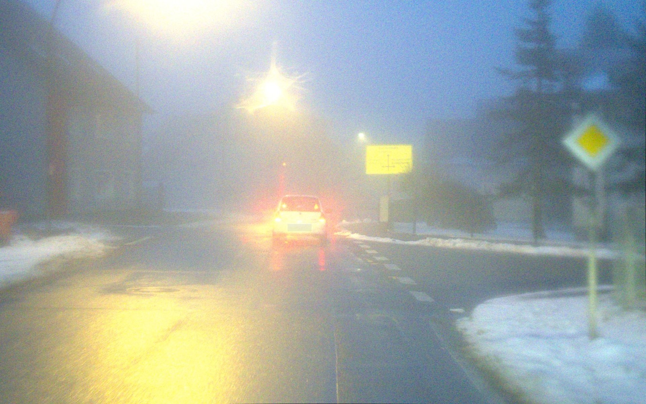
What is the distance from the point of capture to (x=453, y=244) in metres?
33.6

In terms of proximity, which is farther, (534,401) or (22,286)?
(22,286)

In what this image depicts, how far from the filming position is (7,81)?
47542 millimetres

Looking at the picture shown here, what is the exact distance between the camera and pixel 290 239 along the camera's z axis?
32.5m

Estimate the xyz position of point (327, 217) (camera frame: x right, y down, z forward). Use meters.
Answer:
(0.18, 0.54, 32.63)

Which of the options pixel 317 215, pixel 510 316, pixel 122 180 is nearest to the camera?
pixel 510 316

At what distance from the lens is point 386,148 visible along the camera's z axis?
224 feet

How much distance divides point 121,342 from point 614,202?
33.7 metres

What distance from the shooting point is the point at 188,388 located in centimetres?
883

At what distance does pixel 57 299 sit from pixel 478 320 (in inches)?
220

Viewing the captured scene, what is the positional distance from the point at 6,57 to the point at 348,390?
136 ft

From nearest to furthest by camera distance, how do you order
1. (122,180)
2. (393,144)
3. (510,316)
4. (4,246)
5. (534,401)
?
(534,401), (510,316), (4,246), (122,180), (393,144)

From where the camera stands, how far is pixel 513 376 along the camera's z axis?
9226mm

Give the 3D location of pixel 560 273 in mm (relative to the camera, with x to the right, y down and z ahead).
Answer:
(2243, 700, 10812)

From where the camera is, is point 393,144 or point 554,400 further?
point 393,144

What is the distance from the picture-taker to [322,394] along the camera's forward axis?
867cm

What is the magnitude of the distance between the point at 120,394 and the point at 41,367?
147 cm

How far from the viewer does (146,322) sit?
1315cm

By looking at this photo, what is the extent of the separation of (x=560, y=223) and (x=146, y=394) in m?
4.36

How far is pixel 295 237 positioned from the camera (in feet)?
107

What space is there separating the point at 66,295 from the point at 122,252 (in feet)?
31.4

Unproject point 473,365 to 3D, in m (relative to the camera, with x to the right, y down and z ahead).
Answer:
(1.37, 1.49, 10.36)

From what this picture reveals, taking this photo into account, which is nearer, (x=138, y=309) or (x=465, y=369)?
(x=465, y=369)
